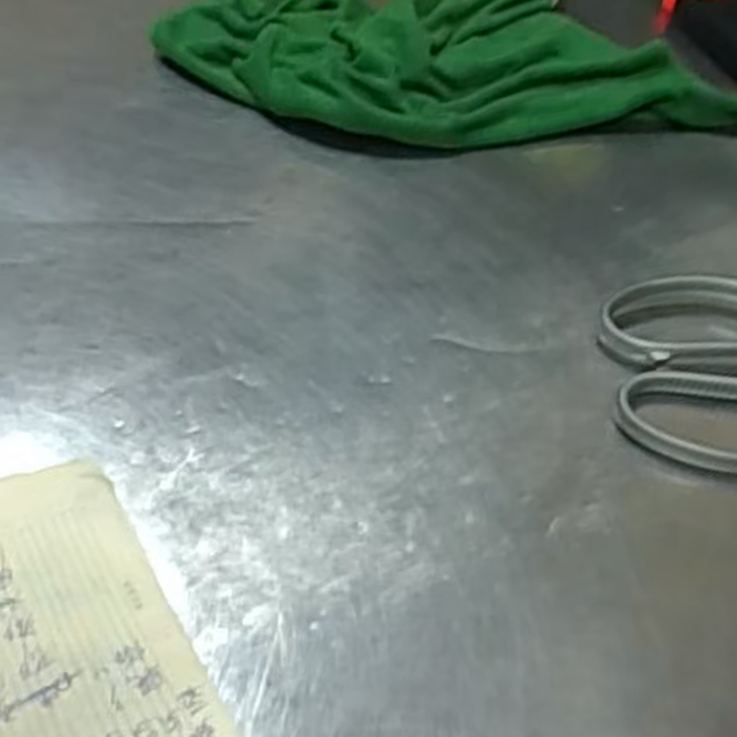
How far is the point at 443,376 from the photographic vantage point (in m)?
0.402

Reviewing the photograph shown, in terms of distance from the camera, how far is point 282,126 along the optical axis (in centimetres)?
50.4

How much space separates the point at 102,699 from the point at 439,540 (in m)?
0.131

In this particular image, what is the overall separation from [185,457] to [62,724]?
0.113 m

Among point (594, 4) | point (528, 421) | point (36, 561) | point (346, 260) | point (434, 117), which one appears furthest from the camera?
point (594, 4)

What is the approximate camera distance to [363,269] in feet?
1.448

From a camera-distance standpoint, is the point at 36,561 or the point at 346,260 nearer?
the point at 36,561

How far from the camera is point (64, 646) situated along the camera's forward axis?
287 mm

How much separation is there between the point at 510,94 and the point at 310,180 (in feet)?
0.432

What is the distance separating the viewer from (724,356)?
415 mm

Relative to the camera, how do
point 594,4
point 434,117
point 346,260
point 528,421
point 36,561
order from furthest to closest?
1. point 594,4
2. point 434,117
3. point 346,260
4. point 528,421
5. point 36,561

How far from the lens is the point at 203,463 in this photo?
35.5cm

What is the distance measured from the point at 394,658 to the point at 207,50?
1.197 feet

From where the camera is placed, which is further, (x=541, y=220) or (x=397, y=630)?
(x=541, y=220)

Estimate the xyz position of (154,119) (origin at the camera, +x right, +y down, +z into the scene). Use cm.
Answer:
(-11.3, -13.1, 49.9)

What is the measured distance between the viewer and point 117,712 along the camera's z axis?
26.7cm

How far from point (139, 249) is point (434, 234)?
14.0 cm

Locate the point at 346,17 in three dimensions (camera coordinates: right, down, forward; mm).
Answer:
(-14, -211, 573)

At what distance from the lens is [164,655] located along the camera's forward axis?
283mm

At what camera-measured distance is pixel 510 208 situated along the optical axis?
0.487m

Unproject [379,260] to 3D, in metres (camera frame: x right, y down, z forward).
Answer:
(0.005, -0.051, 0.447)

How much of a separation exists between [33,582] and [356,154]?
28.6 cm

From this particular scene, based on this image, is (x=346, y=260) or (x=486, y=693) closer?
(x=486, y=693)
